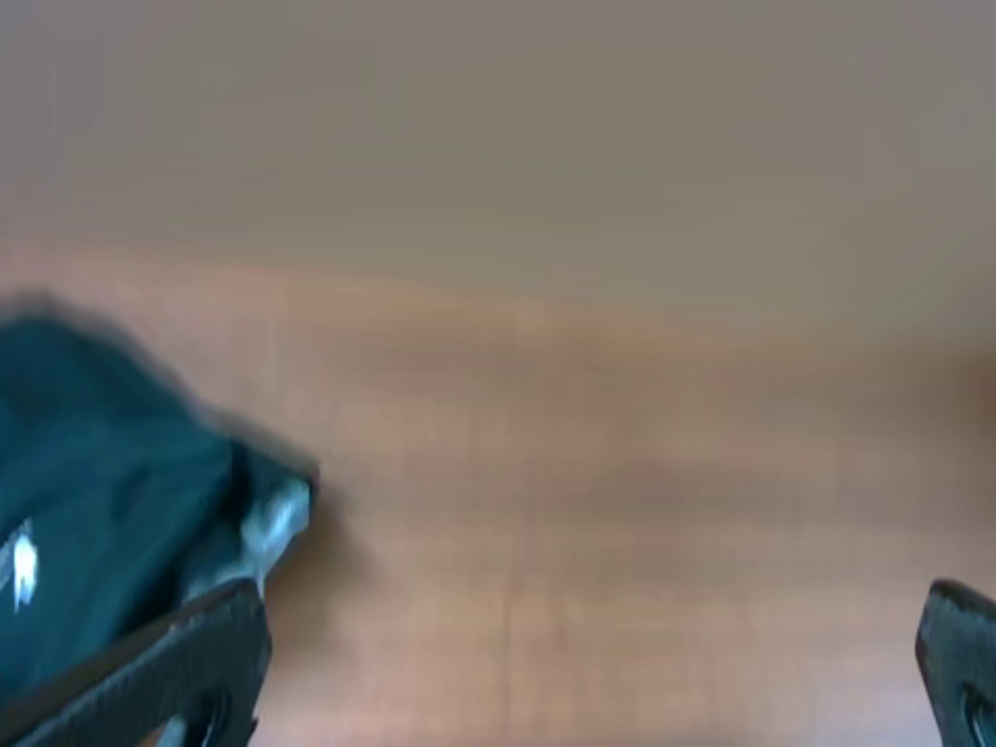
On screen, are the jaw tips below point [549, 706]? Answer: no
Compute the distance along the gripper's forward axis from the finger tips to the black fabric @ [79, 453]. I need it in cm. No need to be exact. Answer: approximately 20 centimetres
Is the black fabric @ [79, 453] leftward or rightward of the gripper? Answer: left
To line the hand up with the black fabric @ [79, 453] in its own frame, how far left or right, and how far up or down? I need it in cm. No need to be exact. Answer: 25 centimetres to the left, then 11 centimetres down
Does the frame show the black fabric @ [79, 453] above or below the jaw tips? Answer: above
